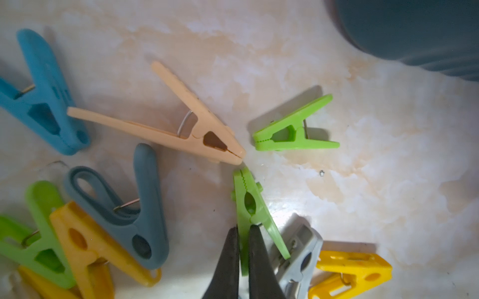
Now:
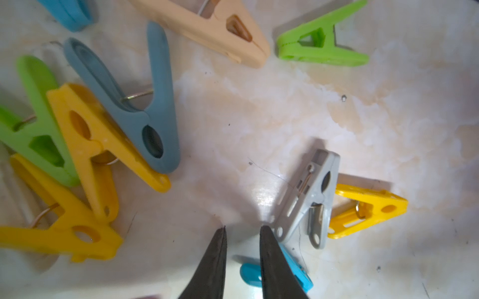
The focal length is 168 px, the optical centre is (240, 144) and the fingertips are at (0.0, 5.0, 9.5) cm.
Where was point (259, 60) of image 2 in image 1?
[234, 163]
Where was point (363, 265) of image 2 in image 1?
out of view
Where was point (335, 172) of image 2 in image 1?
[317, 252]
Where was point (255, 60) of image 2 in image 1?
[231, 163]
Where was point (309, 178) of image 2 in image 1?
[292, 253]
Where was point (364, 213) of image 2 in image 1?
[349, 280]
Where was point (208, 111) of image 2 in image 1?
[193, 200]
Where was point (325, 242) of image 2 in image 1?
out of view
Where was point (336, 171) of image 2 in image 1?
[317, 251]
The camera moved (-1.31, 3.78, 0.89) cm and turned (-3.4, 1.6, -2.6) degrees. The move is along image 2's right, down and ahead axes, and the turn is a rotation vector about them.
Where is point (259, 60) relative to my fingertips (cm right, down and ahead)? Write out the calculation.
In image 1: (234, 163)
Lens distortion: small
Corrected for the turn = (234, 163) rotated by (3.4, -1.6, 2.6) degrees = (229, 153)
Shift in y = 153 − 60 = 93 px
Pixels from centre = 153 − 144 = 9 px
Depth = (focal length × move down − pixels from centre × move ahead) / shift = (168 × 3.78 − 9 × 0.89) / 93 = (635.04 − 8.01) / 93 = 627.03 / 93 = 6.7 cm
Right of the camera ≈ 0.8 cm
Down from the camera ≈ -3.2 cm
From the fingertips = (right, down, depth) − fingertips = (0.8, -3.2, 6.7) − (0.0, 5.0, 9.5) = (0.8, -8.2, -2.8) cm
Between the fingers? no
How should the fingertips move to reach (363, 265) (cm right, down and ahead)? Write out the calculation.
In image 1: out of view, so can't triangulate
Estimated depth ≈ 12.1 cm
Right of the camera ≈ 8.9 cm
Down from the camera ≈ 8.2 cm
From the fingertips = (right, down, depth) − fingertips = (8.9, 8.2, 12.1) − (0.0, 5.0, 9.5) = (8.9, 3.2, 2.6) cm
Between the fingers? no
